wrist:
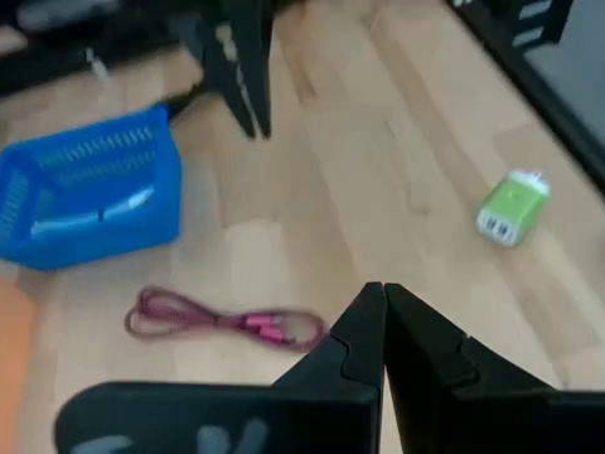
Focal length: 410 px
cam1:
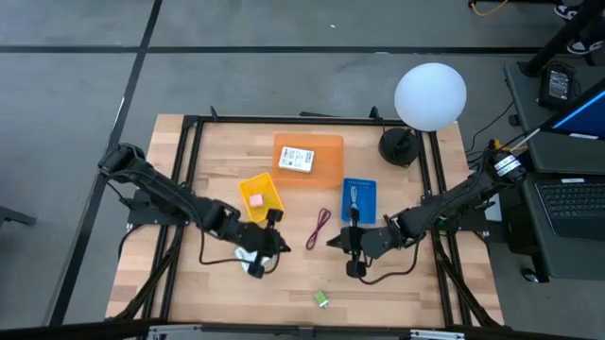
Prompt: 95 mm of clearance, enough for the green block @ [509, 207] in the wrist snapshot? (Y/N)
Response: Y.

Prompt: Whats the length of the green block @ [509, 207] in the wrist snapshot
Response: 55 mm.

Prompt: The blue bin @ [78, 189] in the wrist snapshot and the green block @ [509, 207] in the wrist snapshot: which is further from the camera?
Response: The blue bin.

